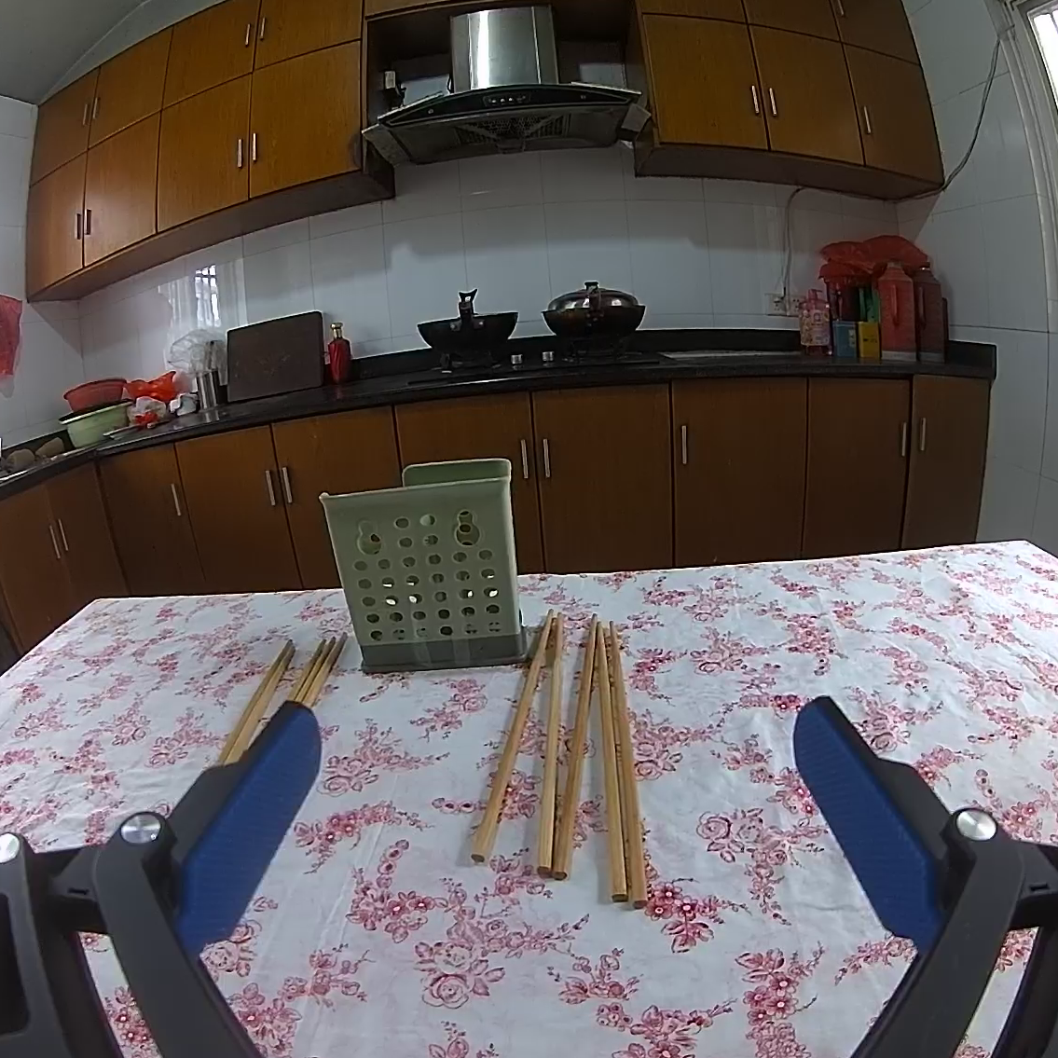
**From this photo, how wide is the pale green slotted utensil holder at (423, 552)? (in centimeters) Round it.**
13 cm

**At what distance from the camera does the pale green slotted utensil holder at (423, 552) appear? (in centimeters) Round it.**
38 cm

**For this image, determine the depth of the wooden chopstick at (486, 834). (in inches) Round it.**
10 in

